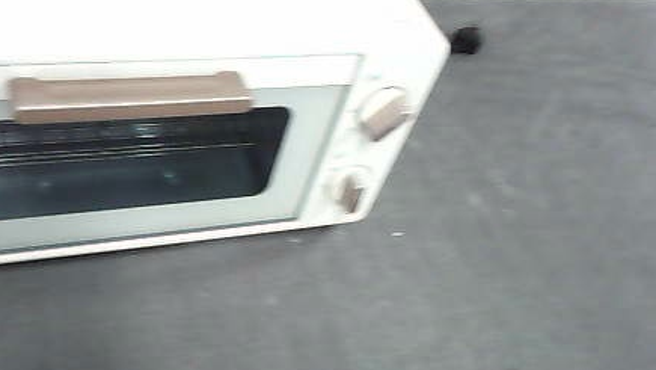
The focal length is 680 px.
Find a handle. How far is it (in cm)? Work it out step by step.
Location: (101, 98)
Edges: (11, 101), (249, 94)
Apparent size = √((249 − 11)² + (101 − 94)²) = 238 px
Physical size ≈ 13.3 cm
Depth = focal length × physical size / apparent size = 680 × 13.3 / 238 = 38.0 cm
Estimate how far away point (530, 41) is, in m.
0.878
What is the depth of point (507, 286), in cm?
61.4
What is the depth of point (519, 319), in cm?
59.3
